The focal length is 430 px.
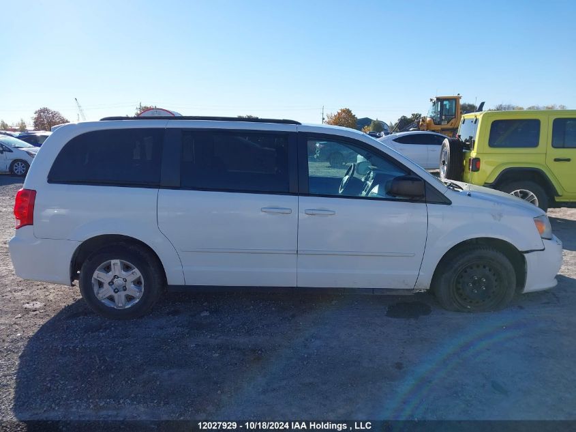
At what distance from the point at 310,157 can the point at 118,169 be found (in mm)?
1831

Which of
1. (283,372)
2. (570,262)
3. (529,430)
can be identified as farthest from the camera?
(570,262)

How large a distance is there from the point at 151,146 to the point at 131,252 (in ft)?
3.38

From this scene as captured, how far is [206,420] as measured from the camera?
9.13ft

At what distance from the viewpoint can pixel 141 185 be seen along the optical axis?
13.3 feet

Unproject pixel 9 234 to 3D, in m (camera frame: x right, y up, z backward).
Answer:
(-4.95, -0.33, -7.61)

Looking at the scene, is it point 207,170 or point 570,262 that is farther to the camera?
point 570,262

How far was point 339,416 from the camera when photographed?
2.81 m

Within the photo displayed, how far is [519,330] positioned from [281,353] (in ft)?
7.31

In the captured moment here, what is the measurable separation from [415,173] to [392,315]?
4.75ft

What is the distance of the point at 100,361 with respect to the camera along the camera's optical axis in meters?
3.47

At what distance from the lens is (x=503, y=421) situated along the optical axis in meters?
2.77

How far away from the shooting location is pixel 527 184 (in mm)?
7547

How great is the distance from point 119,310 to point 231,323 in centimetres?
110

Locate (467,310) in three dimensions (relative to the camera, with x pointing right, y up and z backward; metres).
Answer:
(1.80, -0.94, -4.31)

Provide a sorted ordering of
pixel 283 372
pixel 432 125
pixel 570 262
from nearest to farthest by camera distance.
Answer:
pixel 283 372, pixel 570 262, pixel 432 125

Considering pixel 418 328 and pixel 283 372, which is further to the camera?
pixel 418 328

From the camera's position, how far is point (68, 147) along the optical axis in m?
4.08

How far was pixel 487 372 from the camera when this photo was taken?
10.9ft

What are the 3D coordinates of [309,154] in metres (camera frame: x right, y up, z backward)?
(0.21, 0.59, -4.13)

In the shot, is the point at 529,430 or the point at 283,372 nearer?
the point at 529,430

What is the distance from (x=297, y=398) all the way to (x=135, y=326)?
188 cm

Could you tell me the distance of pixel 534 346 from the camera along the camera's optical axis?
370 centimetres
